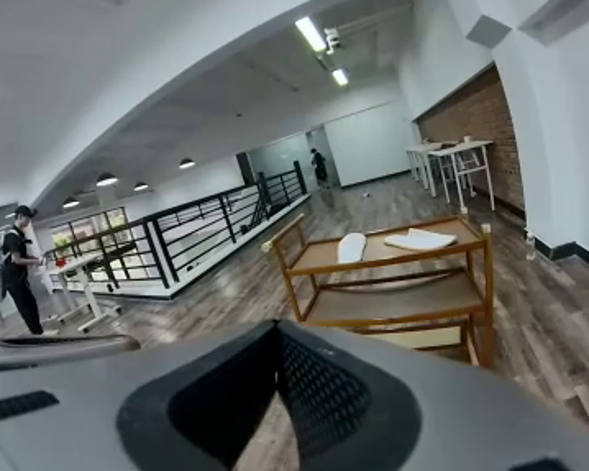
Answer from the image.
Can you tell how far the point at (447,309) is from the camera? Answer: approx. 73 cm
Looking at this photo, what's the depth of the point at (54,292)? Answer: approx. 413 cm
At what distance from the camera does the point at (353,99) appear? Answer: approx. 531 cm
